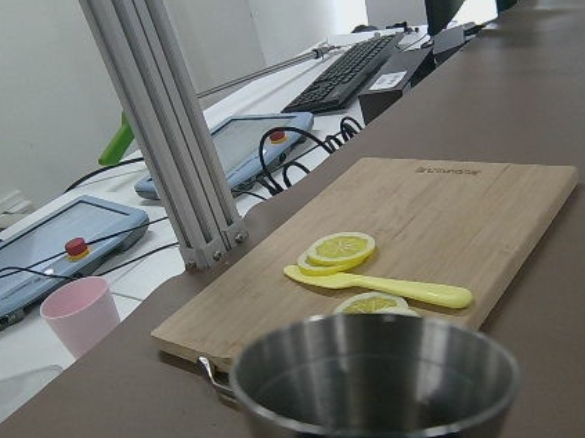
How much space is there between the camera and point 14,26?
7.914 feet

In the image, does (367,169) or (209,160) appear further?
(367,169)

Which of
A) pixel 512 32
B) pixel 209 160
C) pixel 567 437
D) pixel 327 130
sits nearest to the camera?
pixel 567 437

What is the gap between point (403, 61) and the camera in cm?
122.4

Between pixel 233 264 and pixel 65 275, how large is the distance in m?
0.38

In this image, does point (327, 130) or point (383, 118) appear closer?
point (383, 118)

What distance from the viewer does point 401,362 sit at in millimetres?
127

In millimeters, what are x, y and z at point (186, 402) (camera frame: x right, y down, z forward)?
(-76, 132, 463)

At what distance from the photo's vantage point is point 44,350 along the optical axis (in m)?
0.78

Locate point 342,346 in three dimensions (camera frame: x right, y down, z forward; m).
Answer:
(0.010, 0.026, 0.128)

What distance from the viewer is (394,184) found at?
0.64m

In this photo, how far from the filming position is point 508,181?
1.920 feet

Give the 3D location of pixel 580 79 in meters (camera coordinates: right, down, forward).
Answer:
(0.364, -0.177, 0.804)

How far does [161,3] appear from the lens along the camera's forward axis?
0.55 metres

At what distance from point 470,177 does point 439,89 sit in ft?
1.09

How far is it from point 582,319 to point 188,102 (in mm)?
371

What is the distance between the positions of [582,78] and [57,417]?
2.321ft

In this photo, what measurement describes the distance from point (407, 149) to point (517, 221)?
0.25 m

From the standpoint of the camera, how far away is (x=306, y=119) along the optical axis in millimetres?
1180

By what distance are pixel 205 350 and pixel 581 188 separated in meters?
0.36

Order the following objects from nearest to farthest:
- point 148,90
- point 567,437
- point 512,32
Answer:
point 567,437
point 148,90
point 512,32

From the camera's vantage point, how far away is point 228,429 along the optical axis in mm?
428

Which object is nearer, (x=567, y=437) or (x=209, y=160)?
(x=567, y=437)
